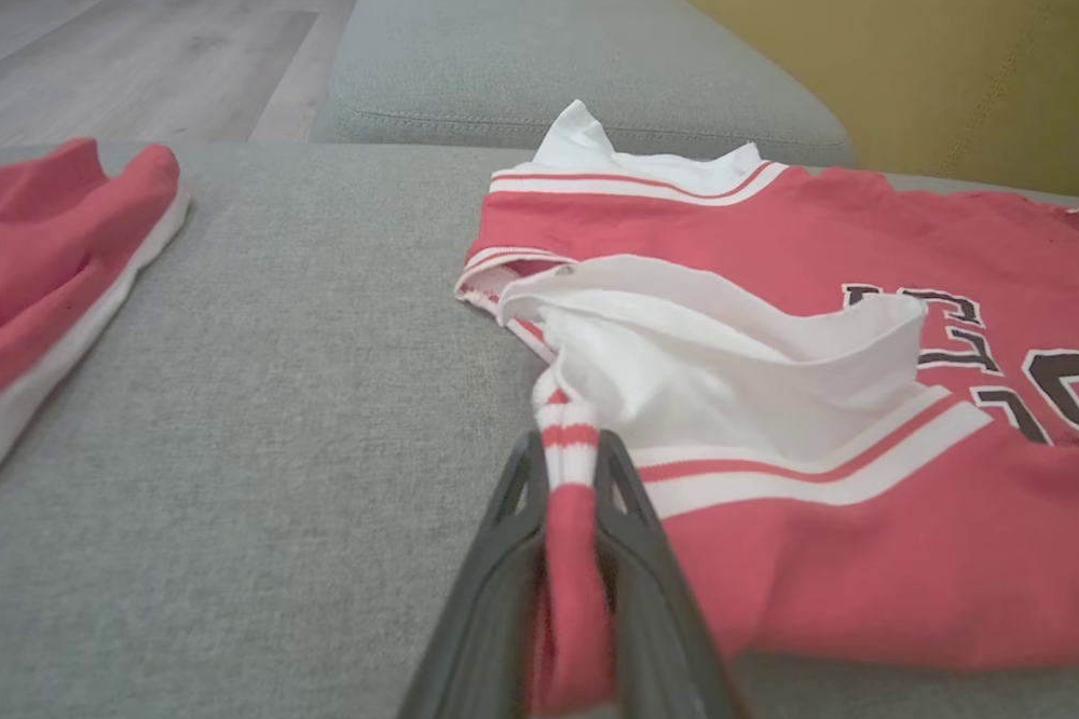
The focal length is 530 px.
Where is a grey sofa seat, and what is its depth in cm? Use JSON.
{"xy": [464, 63], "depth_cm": 47.5}
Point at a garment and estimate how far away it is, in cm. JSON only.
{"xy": [919, 390], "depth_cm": 16.2}
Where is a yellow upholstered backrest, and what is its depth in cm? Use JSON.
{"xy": [1021, 87], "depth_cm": 46.5}
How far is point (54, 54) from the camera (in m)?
1.31
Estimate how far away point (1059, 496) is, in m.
0.15
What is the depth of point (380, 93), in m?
0.45
